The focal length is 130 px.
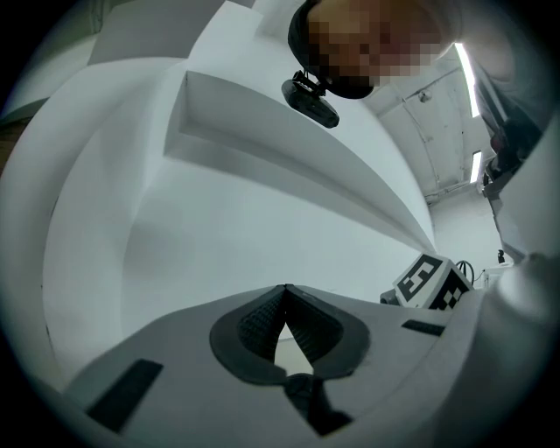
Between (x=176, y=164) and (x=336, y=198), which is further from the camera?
(x=336, y=198)

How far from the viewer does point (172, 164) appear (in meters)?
0.259

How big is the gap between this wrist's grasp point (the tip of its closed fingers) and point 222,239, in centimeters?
23.0

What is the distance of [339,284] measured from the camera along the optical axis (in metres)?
0.434

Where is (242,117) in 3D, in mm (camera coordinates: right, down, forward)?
(-104, -289, 298)

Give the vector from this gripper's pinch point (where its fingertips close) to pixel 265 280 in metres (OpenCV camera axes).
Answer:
(-0.047, 0.091, 0.206)

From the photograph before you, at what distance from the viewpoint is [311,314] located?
7.1cm

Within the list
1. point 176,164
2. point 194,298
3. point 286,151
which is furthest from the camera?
point 286,151

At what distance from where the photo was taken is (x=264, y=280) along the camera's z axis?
314mm

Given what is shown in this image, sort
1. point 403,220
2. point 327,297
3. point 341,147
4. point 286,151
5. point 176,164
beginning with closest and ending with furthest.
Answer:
point 327,297, point 176,164, point 341,147, point 286,151, point 403,220

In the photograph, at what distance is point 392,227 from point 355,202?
523 millimetres

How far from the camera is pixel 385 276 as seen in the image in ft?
2.067

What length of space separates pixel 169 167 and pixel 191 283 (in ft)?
0.911

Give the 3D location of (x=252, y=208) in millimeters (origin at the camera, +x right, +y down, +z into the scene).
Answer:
(-75, -38, 340)

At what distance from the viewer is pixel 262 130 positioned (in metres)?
0.340

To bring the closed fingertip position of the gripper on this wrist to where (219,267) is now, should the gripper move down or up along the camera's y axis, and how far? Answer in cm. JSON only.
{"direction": "down", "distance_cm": 4.6}

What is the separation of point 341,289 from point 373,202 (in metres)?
0.514

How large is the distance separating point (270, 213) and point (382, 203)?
675 millimetres

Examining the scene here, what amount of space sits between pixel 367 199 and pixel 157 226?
0.849 meters

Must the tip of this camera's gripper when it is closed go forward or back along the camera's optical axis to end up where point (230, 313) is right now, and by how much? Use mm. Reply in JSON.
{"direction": "back", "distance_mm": 51}

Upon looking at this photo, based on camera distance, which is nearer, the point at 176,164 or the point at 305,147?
the point at 176,164

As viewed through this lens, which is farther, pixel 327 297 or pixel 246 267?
pixel 246 267

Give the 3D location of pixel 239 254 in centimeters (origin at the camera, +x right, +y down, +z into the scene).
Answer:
(-9.8, 7.4, 30.1)

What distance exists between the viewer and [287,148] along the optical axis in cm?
39.9

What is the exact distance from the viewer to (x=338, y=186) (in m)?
0.543

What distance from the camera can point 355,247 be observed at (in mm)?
522

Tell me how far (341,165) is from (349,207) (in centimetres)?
20.2
